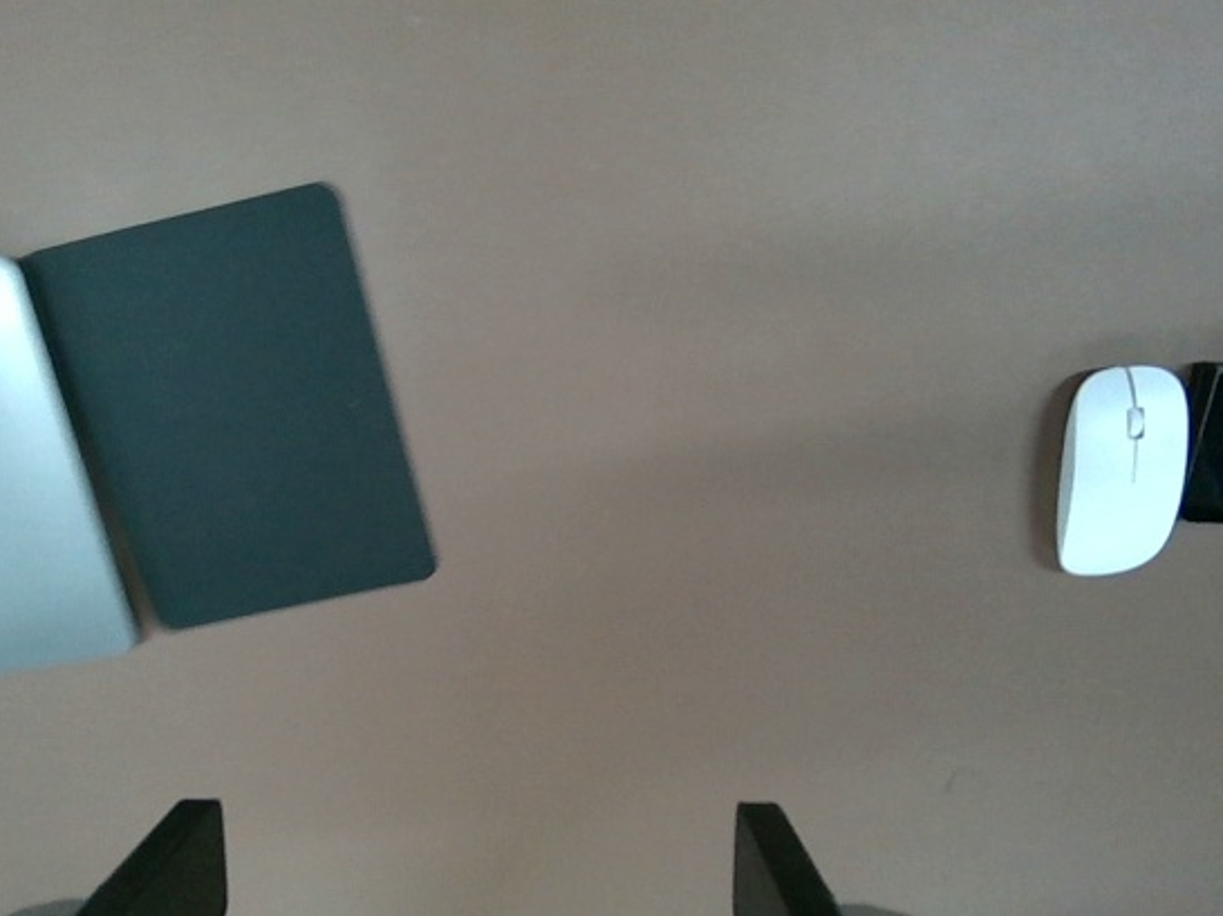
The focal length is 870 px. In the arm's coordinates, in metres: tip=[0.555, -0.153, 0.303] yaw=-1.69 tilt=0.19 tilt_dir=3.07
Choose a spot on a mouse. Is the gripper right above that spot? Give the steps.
Mouse: pixel (1125, 433)
Going straight down, the gripper lands at: (507, 480)
Gap right in the picture: about 0.313 m
Gap up in the picture: about 0.023 m
Picture right, in the arm's axes = (cos(yaw), sin(yaw)) = (cos(-1.69), sin(-1.69)) = (-0.119, -0.993)
Picture up, in the arm's axes = (-sin(yaw), cos(yaw)) = (0.993, -0.119)
Move = gap right * picture right + gap up * picture up = 0.313 * (-0.119, -0.993) + 0.023 * (0.993, -0.119) = (-0.014, -0.314) m
Target = tip + move = (0.555, -0.153) + (-0.014, -0.314) = (0.541, -0.467) m
Distance to move = sqrt((-0.014)^2 + (-0.314)^2) = 0.314 m
Lined up (within 0.02 m)? 0.314 >= 0.02, so no
